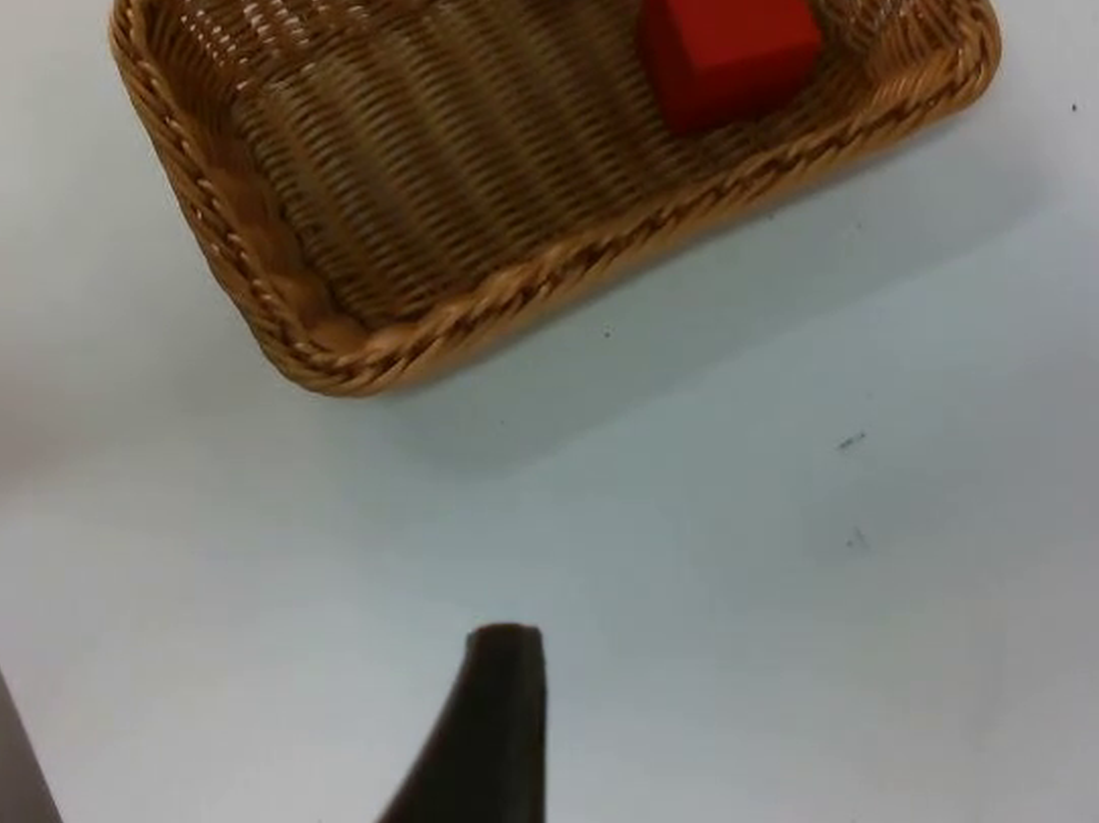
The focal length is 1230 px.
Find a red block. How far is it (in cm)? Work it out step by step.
Location: (728, 39)
Endpoints: (641, 53), (809, 11)
Apparent size = √((809 - 641)² + (53 - 11)²) = 173 px
Physical size ≈ 6.7 cm
Depth = focal length × physical size / apparent size = 1230 × 6.7 / 173 = 47.6 cm
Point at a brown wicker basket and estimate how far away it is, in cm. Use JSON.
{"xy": [413, 147], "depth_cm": 49.8}
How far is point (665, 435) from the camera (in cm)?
46.9
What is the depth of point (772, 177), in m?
0.437
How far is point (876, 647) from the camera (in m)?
0.441
